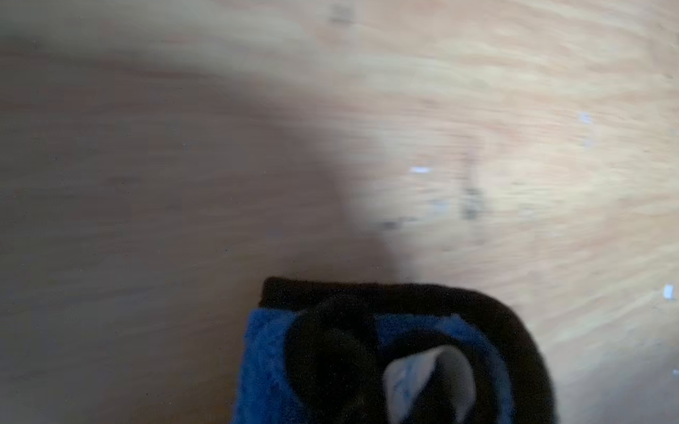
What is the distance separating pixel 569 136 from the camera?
144mm

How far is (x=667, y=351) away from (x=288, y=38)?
0.775ft

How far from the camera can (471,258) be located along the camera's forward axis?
0.127m

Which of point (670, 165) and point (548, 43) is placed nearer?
point (548, 43)

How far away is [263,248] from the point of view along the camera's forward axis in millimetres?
108

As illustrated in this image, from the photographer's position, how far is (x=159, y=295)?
10.1 cm

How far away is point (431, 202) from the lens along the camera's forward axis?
0.124 m

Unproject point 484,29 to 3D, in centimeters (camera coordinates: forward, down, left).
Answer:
(13.2, -6.6, -5.7)

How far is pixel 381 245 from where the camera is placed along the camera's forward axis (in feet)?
0.387

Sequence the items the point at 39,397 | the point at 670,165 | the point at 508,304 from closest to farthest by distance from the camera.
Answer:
the point at 39,397
the point at 508,304
the point at 670,165

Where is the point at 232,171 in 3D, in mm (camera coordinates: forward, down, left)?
(107, -10, 29)

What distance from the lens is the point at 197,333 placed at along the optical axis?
0.103 metres

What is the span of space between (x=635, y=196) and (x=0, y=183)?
233mm

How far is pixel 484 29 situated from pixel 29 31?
13.2 centimetres

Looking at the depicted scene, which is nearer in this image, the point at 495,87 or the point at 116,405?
the point at 116,405

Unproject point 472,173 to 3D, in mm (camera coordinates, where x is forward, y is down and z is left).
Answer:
(129, -14, -51)

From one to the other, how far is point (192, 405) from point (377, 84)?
10.5 centimetres

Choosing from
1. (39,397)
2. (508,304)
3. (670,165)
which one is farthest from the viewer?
(670,165)

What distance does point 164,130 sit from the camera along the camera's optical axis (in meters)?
0.103

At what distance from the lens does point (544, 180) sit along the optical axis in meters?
0.139

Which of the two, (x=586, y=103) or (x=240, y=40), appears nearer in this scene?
(x=240, y=40)

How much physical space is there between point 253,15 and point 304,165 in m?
0.041

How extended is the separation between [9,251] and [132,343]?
3.2cm
